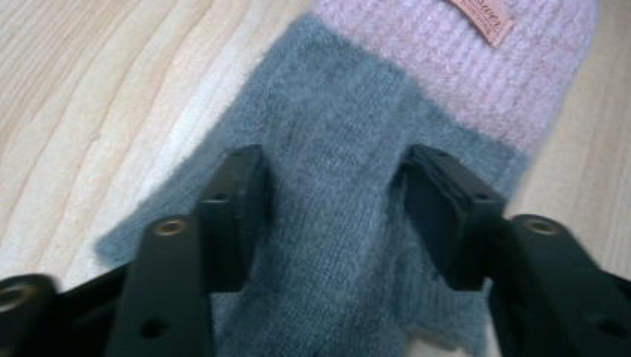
Find the depth of the pink cuff at (475, 67).
[A] 0.119 meters
[B] 0.612 meters
[C] 0.205 meters
[D] 0.354 meters
[A] 0.119 meters
What's the distance between the surface at (329, 72) and the pink cuff at (475, 67)?
[A] 0.054 meters
[B] 0.038 meters
[A] 0.054 meters
Report the depth value at the surface at (295, 155).
[A] 0.104 meters
[B] 0.197 meters
[C] 0.055 meters
[A] 0.104 meters
